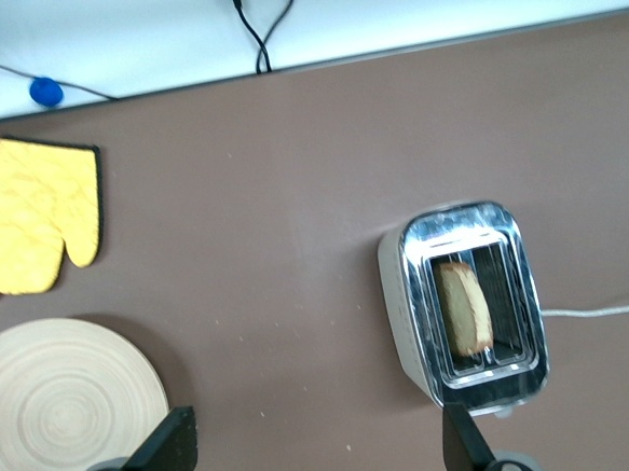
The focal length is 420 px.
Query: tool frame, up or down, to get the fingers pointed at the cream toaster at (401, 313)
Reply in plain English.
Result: Move the gripper down.
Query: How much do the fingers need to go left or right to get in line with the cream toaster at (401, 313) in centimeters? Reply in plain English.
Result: 8.2 centimeters to the right, more or less.
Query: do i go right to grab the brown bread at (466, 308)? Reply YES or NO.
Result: YES.
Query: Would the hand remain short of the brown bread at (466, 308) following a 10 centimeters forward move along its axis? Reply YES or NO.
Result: YES.
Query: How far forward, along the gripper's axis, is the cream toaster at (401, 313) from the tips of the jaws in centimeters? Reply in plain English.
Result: It's 35.8 centimeters.
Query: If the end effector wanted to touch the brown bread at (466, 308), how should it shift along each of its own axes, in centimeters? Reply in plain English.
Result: The gripper should go 14.3 centimeters to the right, 2.7 centimeters down and 28.8 centimeters forward.
